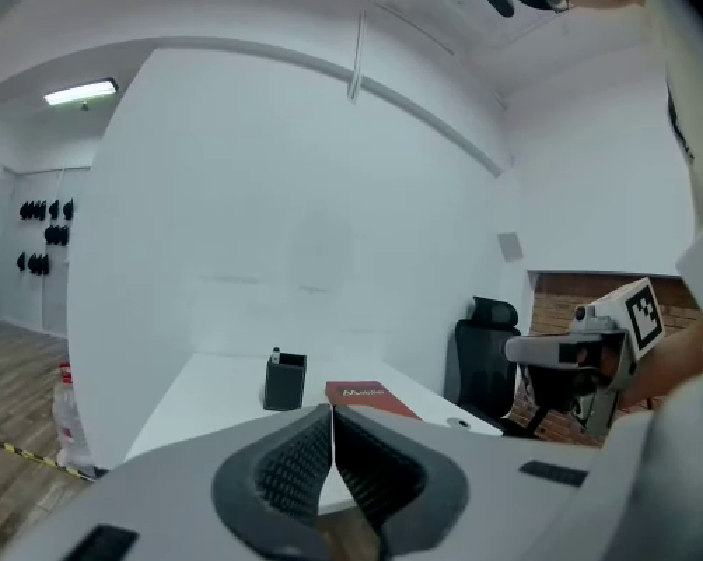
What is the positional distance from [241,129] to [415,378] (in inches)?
54.28

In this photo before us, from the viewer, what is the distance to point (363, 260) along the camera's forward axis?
888 mm

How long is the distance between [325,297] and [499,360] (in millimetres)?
1077

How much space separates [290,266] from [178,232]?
0.415 meters

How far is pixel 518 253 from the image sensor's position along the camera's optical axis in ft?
4.318

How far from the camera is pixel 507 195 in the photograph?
137.0 centimetres

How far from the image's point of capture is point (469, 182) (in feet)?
4.085

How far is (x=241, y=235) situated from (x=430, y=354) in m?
1.059

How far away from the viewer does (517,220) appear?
1.305m

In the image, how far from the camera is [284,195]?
0.748 metres

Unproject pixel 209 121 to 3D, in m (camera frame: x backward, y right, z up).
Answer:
(-0.611, -0.517, 0.632)

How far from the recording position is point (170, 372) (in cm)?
54.4

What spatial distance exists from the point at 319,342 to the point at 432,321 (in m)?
0.610

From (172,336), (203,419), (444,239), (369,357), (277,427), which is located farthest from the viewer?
(444,239)

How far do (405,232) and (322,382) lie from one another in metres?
0.749

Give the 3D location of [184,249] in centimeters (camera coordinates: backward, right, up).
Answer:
(-58.9, -55.9, 11.8)

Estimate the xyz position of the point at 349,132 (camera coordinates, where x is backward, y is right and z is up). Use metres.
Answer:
(-0.871, 0.003, 0.673)

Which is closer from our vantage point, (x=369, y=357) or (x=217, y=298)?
(x=217, y=298)

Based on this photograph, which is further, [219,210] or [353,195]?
[353,195]

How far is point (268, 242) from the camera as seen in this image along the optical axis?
2.362 ft

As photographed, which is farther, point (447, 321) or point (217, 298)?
point (447, 321)

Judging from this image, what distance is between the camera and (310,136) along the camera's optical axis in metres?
0.791

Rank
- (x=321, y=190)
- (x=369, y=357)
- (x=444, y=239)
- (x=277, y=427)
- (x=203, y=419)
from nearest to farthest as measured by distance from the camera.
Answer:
(x=277, y=427) < (x=203, y=419) < (x=321, y=190) < (x=369, y=357) < (x=444, y=239)
